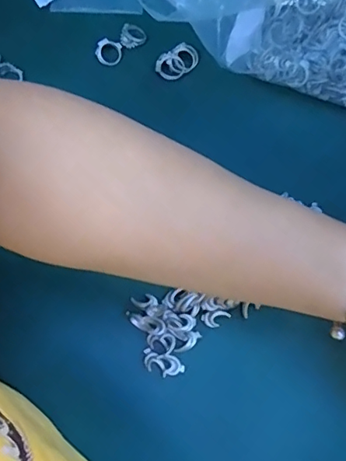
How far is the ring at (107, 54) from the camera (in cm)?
41.9
